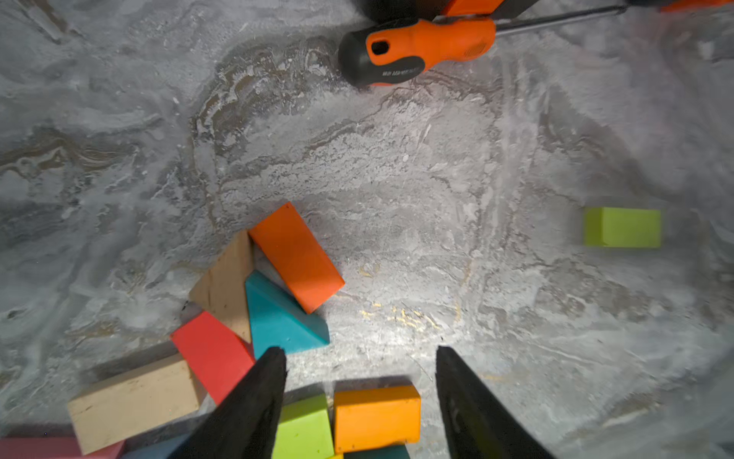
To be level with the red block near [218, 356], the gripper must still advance 37 mm.
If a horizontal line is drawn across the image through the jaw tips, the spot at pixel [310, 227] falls above it.
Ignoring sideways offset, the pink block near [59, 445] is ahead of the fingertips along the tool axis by 13 mm.
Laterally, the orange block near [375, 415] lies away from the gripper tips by 9 mm right.
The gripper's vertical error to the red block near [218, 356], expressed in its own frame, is 48 mm down.
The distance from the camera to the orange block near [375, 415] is 170 mm.
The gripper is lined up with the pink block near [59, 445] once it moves 171 mm left and 86 mm down.
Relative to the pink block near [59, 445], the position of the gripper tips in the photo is higher.
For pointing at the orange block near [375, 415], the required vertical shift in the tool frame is down.
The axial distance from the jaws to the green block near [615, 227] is 113 mm.
